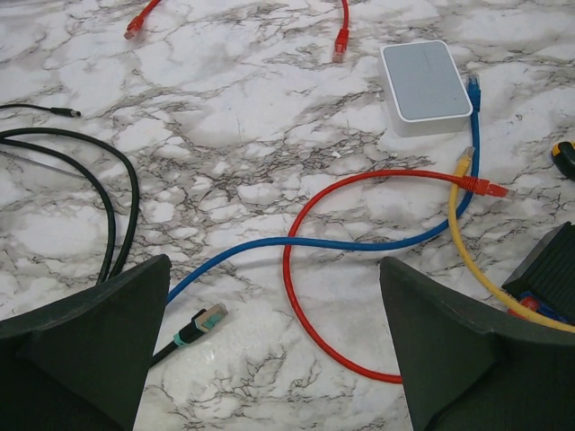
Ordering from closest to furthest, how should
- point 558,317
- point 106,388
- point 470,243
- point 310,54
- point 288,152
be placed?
point 106,388 < point 558,317 < point 470,243 < point 288,152 < point 310,54

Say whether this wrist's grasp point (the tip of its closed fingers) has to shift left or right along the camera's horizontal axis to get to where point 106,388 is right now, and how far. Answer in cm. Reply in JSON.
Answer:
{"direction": "left", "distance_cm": 4.5}

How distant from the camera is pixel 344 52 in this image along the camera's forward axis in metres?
0.40

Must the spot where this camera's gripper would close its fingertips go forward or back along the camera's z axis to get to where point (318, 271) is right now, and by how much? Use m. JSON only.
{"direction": "forward", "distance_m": 0.143}

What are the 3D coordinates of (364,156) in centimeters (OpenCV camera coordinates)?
(7.1, -6.0, 33.7)

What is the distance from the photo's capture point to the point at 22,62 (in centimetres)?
42.7

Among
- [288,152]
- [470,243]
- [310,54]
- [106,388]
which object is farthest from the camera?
[310,54]

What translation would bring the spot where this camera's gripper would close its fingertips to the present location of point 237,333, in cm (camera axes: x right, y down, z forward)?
(-3.5, 7.0, 12.7)

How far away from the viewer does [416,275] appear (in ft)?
0.39

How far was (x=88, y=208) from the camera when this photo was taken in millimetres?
333

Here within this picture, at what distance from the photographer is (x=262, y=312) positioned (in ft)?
0.93

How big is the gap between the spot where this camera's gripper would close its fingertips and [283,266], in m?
0.14

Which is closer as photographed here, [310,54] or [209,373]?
[209,373]

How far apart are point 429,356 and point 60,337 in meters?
0.09

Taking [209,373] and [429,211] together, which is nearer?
[209,373]

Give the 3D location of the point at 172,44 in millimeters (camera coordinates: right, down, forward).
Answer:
(-143, -212, 422)

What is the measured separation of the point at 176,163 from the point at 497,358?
1.085 ft

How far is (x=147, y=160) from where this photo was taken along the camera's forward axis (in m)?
0.35

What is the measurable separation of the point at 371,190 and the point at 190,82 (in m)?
0.24

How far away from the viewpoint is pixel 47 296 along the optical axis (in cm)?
29.9

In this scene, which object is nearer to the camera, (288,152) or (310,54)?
(288,152)

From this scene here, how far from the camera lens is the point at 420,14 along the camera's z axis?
41.5 centimetres

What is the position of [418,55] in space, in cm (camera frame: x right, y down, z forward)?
(13.1, -16.8, 35.7)

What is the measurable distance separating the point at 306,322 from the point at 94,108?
32.8 cm

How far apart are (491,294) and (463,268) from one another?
28 millimetres

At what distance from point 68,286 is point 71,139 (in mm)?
164

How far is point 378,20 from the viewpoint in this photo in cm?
41.6
